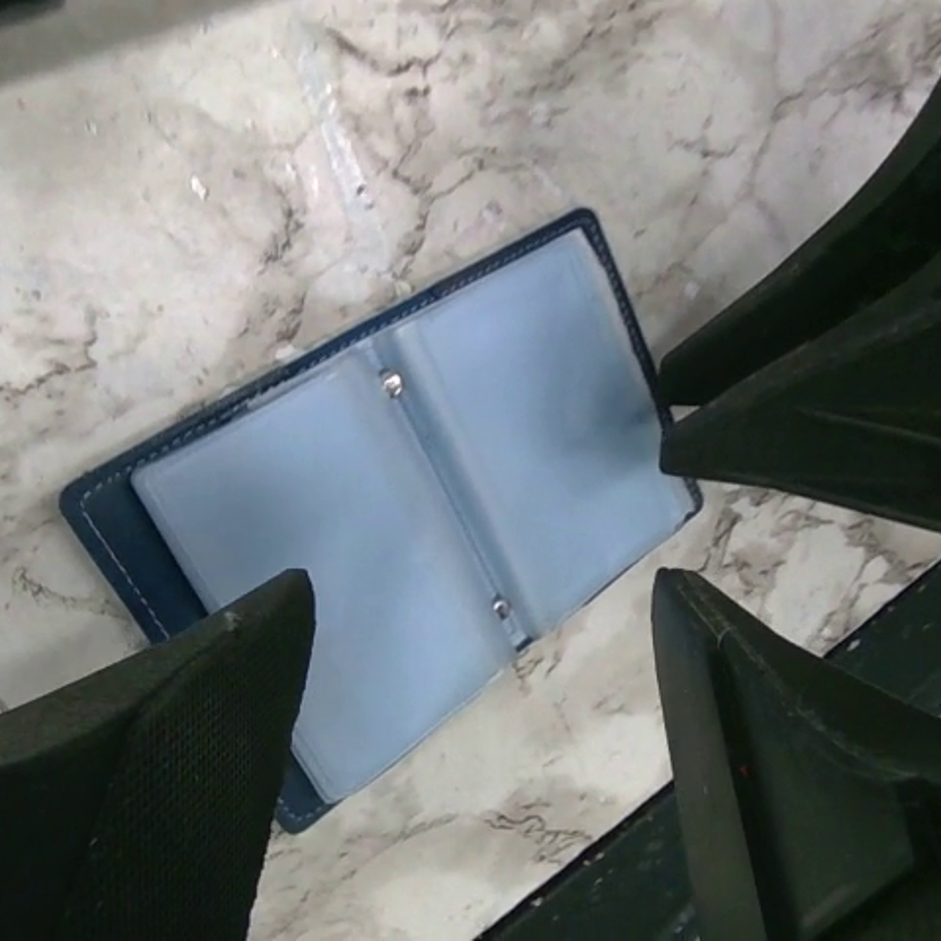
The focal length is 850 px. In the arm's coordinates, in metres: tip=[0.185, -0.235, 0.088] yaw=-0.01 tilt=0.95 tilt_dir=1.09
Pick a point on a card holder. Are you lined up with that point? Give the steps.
Card holder: pixel (426, 469)
Where the gripper would land if lowered vertically: (337, 542)
Gap right in the image ≈ 0.025 m
Gap up in the image ≈ 0.017 m
Image right, in the arm's axes = (cos(yaw), sin(yaw)) = (cos(-0.01), sin(-0.01)) = (1.000, -0.010)
Image up, in the arm's axes = (-sin(yaw), cos(yaw)) = (0.010, 1.000)
Move = gap right × image right + gap up × image up = 0.025 × (1.000, -0.010) + 0.017 × (0.010, 1.000) = (0.025, 0.017) m
Target = tip + move = (0.185, -0.235) + (0.025, 0.017) = (0.210, -0.218) m
Length of the move = √(0.025² + 0.017²) = 0.030 m
Lined up (within 0.02 m)? 0.030 ≥ 0.02, so no
